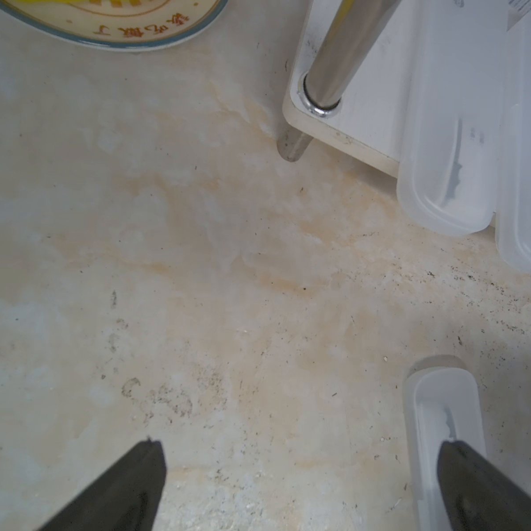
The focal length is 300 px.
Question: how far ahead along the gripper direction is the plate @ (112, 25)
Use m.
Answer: About 0.197 meters

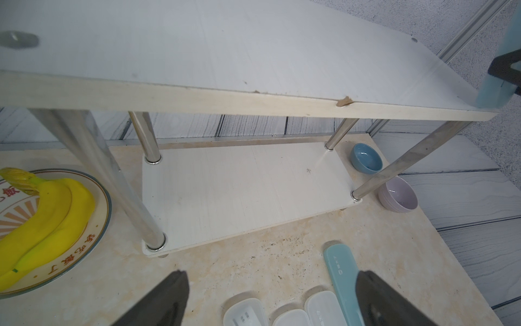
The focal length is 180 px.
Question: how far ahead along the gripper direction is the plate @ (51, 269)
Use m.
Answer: About 0.124 meters

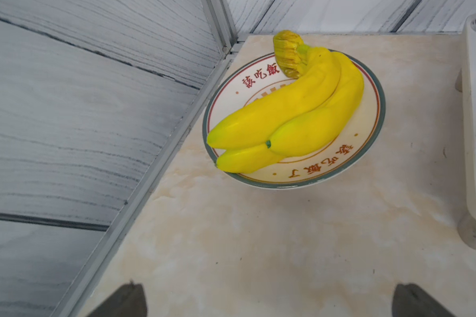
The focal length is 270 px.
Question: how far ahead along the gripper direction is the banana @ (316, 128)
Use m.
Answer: About 0.143 meters

